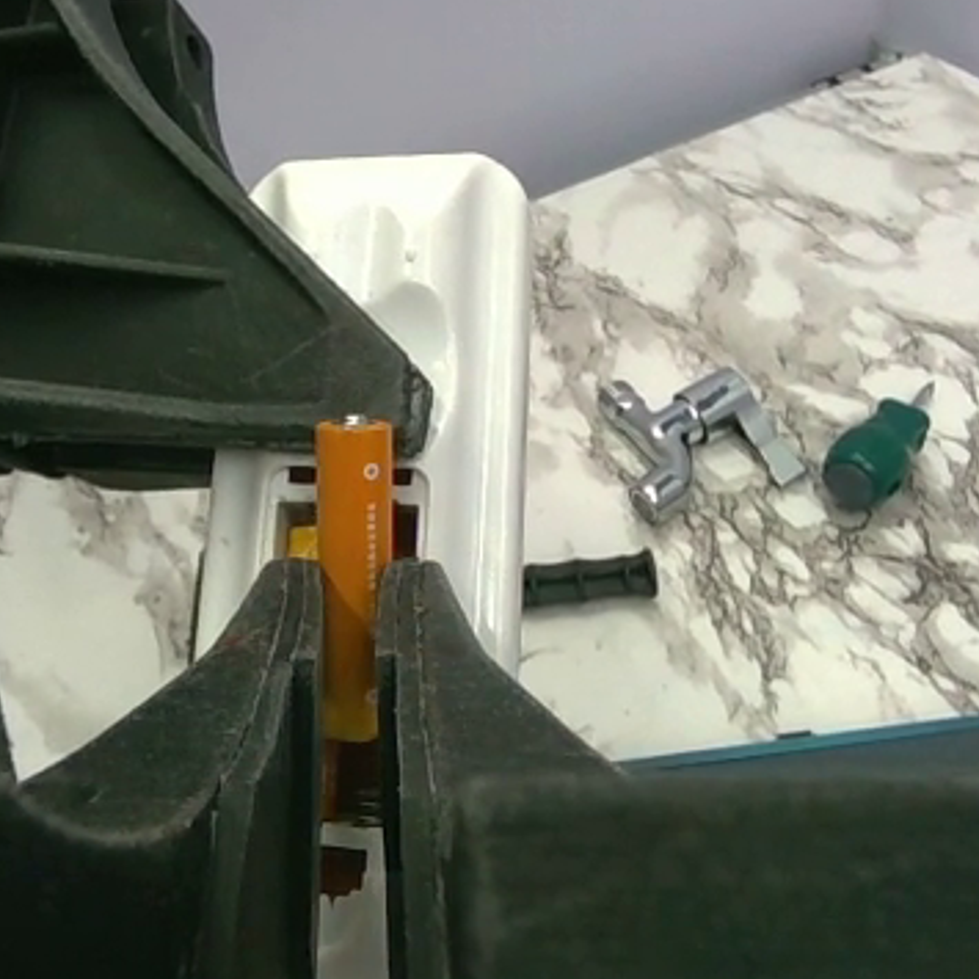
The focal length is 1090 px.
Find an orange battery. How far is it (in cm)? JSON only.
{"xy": [351, 448], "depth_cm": 13.8}
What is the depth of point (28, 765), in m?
0.452
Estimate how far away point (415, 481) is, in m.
0.158
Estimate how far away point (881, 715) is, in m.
0.414
